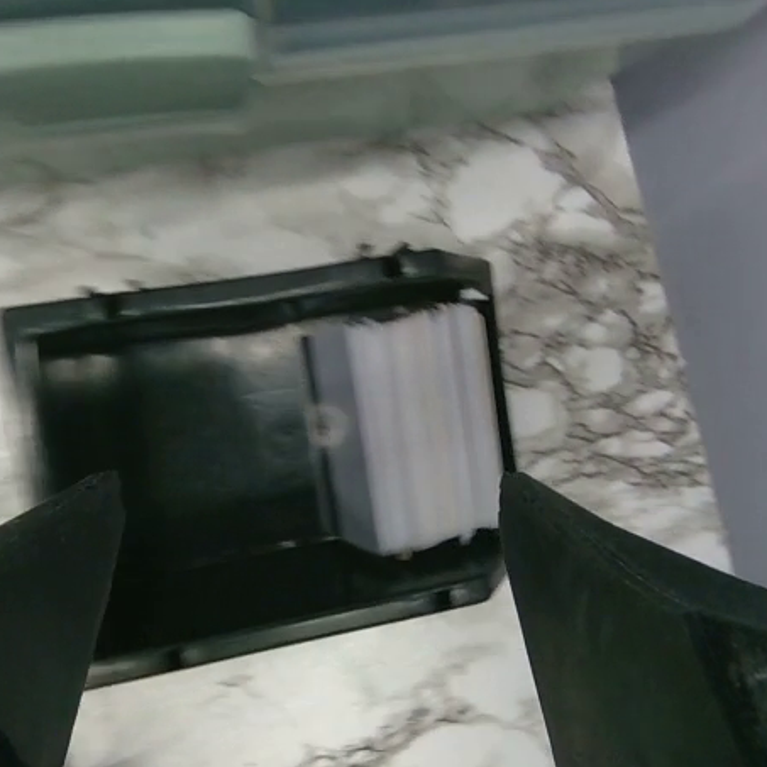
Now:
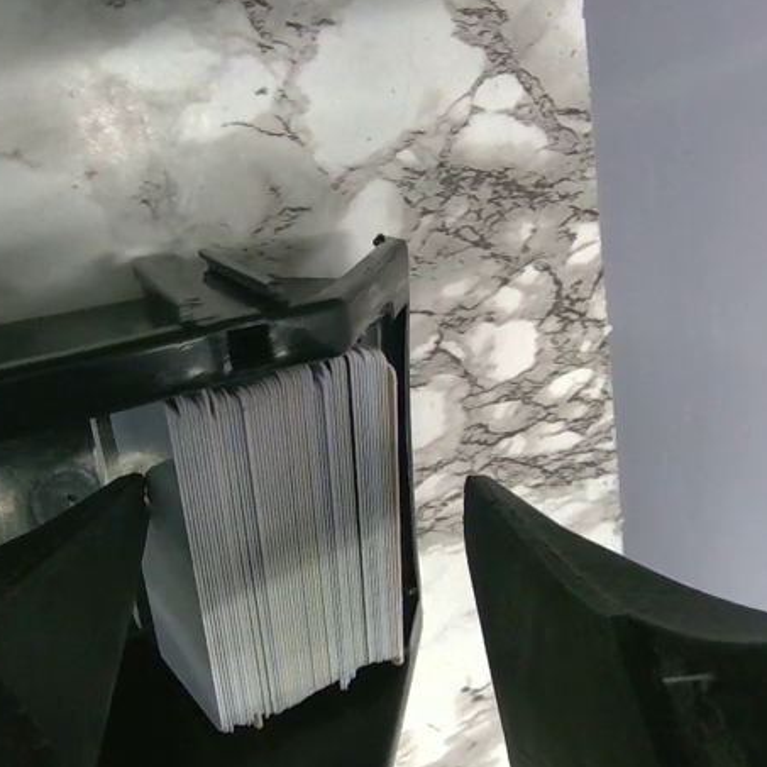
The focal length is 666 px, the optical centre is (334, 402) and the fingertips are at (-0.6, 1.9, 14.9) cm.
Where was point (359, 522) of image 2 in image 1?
[469, 428]
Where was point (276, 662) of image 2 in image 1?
[417, 514]
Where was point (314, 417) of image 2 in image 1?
[433, 343]
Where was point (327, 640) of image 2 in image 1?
[451, 506]
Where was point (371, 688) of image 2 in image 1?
[485, 546]
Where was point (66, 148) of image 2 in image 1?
[319, 225]
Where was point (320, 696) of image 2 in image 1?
[447, 545]
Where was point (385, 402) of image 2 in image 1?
[479, 341]
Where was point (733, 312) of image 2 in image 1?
out of view
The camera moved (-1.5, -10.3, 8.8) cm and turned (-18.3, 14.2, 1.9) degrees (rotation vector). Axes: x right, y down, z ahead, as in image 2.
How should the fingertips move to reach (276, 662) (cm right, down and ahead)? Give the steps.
Same point in image 1: (417, 514)
Lens distortion: small
With the camera's turn undone = (417, 514) rotated by (18.3, -14.2, -1.9) degrees = (250, 298)
Shift in y = 298 - 662 = -364 px
Pixels from centre = 298 - 402 = -104 px
Depth = (focal length × move down - pixels from centre × move ahead) / shift = (666 × (-10.3) - (-104) × 8.8) / (-364) = (-6859.8 - (-915.2)) / (-364) = -5944.6 / (-364) = 16.3 cm
Right of the camera = (x - centre x) × depth / focal length = (276 - 334) × 16.3 / 666 = -1.4 cm
Down from the camera = (y - centre y) × depth / focal length = (662 - 402) × 16.3 / 666 = 6.4 cm
From the fingertips = (right, down, depth) - fingertips = (-1.4, 6.4, 16.3) - (-0.6, 1.9, 14.9) = (-0.8, 4.5, 1.4) cm
Between the fingers? no
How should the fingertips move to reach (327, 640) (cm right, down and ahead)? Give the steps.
Same point in image 1: (451, 506)
Lens distortion: small
With the camera's turn undone = (451, 506) rotated by (18.3, -14.2, -1.9) degrees = (283, 289)
Shift in y = 289 - 640 = -351 px
Pixels from centre = 289 - 402 = -113 px
Depth = (focal length × move down - pixels from centre × move ahead) / shift = (666 × (-10.3) - (-113) × 8.8) / (-351) = (-6859.8 - (-994.4)) / (-351) = -5865.4 / (-351) = 16.7 cm
Right of the camera = (x - centre x) × depth / focal length = (327 - 334) × 16.7 / 666 = -0.2 cm
Down from the camera = (y - centre y) × depth / focal length = (640 - 402) × 16.7 / 666 = 6.0 cm
From the fingertips = (right, down, depth) - fingertips = (-0.2, 6.0, 16.7) - (-0.6, 1.9, 14.9) = (0.4, 4.1, 1.8) cm
Between the fingers? no
